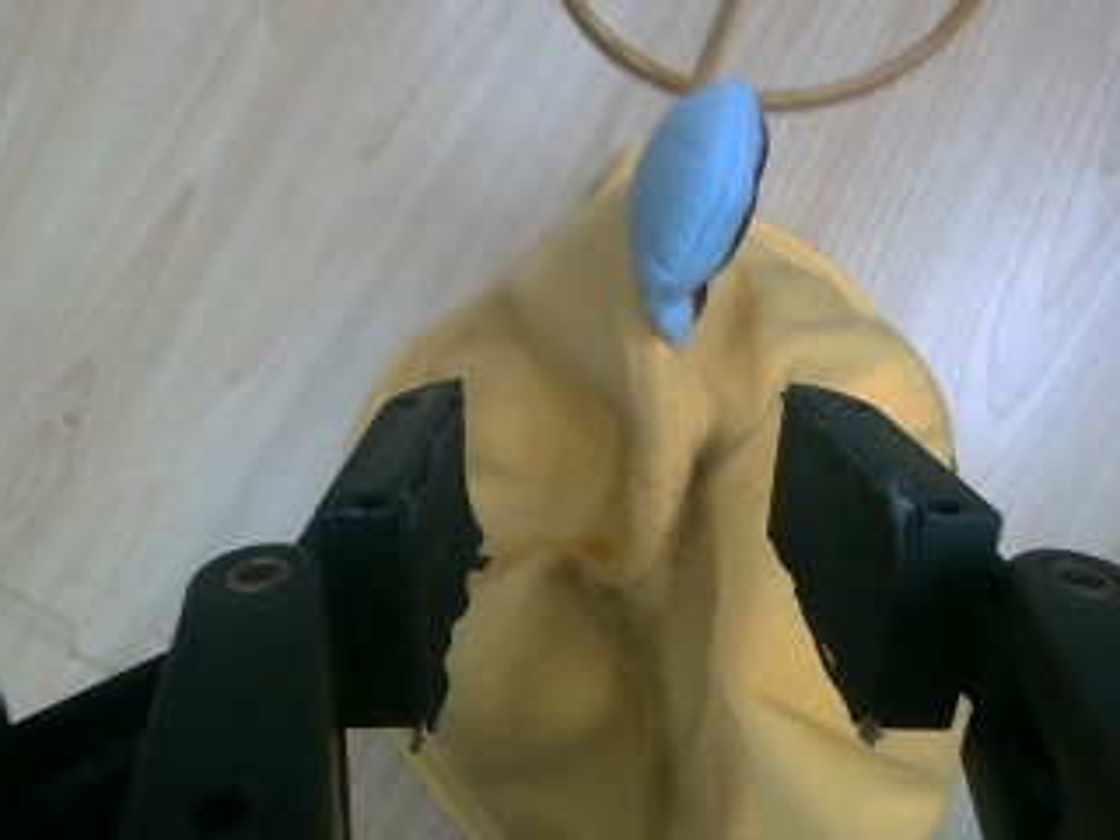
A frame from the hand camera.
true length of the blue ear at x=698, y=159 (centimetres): 3.3
